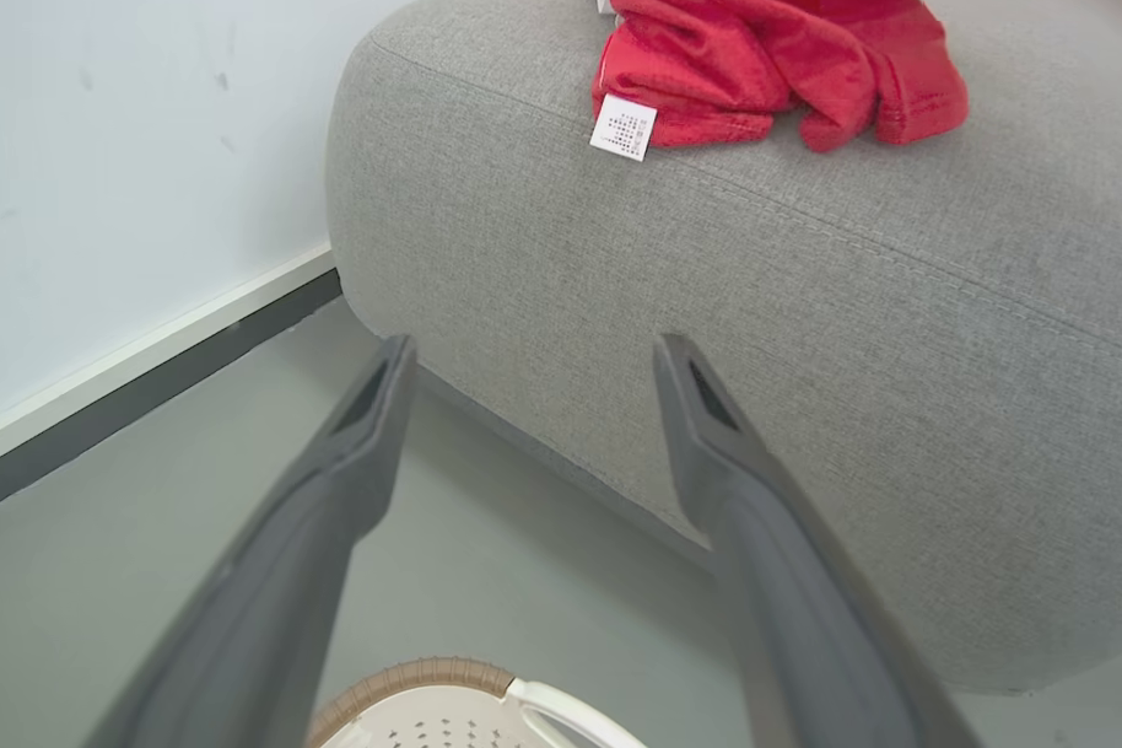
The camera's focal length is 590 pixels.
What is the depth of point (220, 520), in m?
0.456
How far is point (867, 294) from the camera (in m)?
0.256
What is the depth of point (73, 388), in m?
0.442
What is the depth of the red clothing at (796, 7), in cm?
28.1
